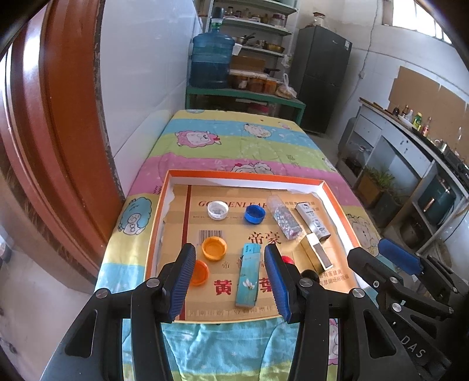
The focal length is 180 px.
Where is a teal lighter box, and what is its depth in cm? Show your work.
Position in the image: (249, 275)
Edges: (239, 274), (259, 276)
Apparent size = √((259 − 239)² + (276 − 274)²) = 20 px
Physical size ≈ 2.3 cm
Depth = focal length × physical size ÷ apparent size = 180 × 2.3 ÷ 20 = 20.7 cm
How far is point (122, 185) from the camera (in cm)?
26.4
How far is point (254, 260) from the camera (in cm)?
21.0
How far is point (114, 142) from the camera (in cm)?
22.0
